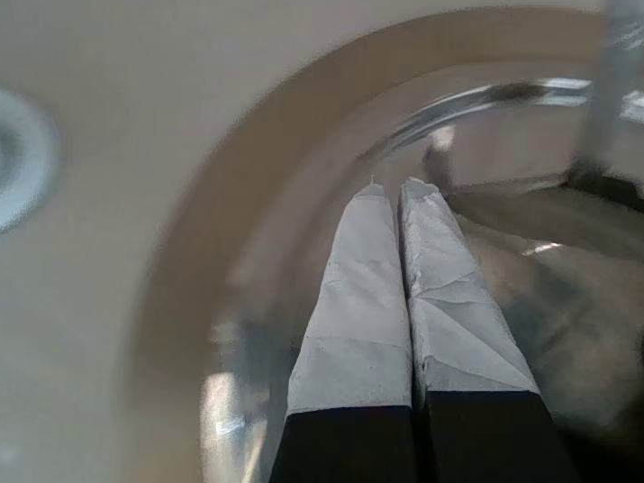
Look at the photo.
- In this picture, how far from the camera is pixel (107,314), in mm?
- Roughly 178 mm.
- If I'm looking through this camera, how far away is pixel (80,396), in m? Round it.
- 0.17 m, roughly.
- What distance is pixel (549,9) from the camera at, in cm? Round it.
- 25 cm, roughly.
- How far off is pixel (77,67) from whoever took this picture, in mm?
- Roughly 212 mm.
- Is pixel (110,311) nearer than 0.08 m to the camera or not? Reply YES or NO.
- NO
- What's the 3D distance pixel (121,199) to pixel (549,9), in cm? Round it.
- Estimated: 19 cm.
